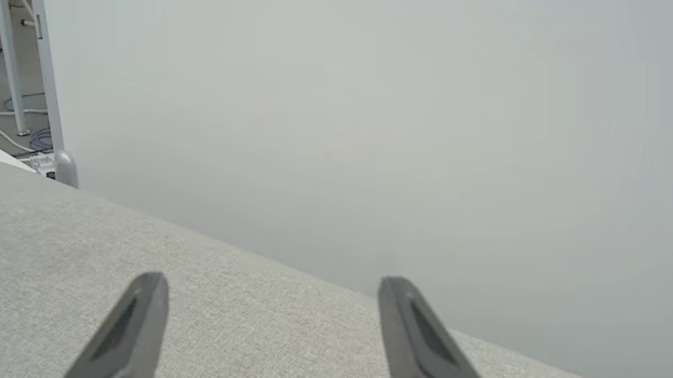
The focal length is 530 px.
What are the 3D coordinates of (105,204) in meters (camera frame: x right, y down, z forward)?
(-0.233, 0.015, 0.511)

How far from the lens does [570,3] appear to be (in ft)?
1.628

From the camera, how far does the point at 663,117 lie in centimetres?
50.2

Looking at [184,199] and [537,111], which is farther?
[184,199]

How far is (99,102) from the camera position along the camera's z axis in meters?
0.764

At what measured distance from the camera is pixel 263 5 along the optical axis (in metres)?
0.603

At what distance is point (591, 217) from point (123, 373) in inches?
21.91

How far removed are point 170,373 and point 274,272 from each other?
0.491 feet

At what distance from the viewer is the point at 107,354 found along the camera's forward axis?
0.076 meters

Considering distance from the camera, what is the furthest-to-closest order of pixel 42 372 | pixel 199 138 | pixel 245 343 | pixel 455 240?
1. pixel 199 138
2. pixel 455 240
3. pixel 245 343
4. pixel 42 372

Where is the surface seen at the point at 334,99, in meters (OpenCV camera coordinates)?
(-0.004, -0.098, 0.612)

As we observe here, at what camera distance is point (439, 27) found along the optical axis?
54.2cm

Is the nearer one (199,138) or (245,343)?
(245,343)

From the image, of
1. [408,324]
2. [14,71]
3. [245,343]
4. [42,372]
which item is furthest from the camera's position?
[14,71]

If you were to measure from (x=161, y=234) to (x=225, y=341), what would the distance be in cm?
15.6

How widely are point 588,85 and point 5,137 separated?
4.847 feet

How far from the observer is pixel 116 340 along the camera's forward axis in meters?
0.081

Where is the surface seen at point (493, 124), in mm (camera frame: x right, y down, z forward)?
(150, -61, 557)

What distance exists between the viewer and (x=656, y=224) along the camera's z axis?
536mm

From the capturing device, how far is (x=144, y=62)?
0.699 m

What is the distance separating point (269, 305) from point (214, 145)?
362mm

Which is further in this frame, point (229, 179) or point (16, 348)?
point (229, 179)

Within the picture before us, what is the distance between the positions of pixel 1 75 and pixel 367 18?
6.098 feet
